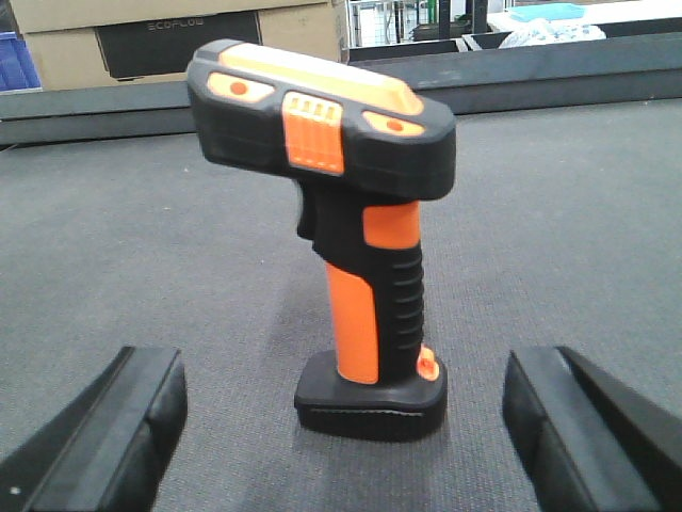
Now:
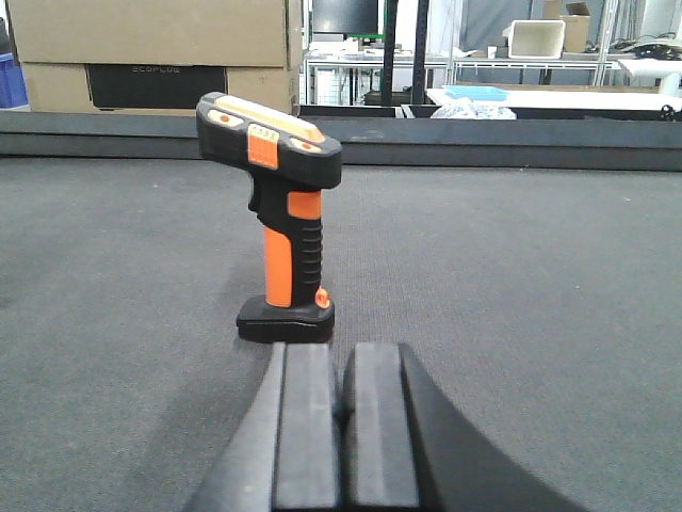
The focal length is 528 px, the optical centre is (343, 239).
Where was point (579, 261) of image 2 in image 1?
out of view
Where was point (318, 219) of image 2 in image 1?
[416, 246]
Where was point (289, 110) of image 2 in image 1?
[338, 56]
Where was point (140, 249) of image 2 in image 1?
[163, 266]
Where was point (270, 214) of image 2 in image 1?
[334, 246]
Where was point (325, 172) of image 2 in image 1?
[433, 172]
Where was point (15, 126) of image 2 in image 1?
[27, 110]
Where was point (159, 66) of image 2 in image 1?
[178, 20]
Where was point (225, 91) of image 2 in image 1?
[254, 41]
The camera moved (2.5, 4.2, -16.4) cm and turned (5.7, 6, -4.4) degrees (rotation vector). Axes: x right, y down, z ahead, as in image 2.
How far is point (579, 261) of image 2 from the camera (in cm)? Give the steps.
Match in image 1: out of view, so can't triangulate
Depth by eye: about 57.4 cm
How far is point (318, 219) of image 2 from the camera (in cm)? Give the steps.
Match in image 1: (416, 246)
Lens distortion: small
Without the rotation = (416, 246) rotated by (-5.7, -6, 4.4) degrees = (358, 302)
Shift in y = 302 - 219 = 83 px
Pixels from centre = 302 - 239 = 63 px
Depth = (focal length * move down - pixels from centre * move ahead) / shift = (528 * 4.2 - 63 * (-16.4)) / 83 = (2217.6 - (-1033.2)) / 83 = 3250.8 / 83 = 39.2 cm
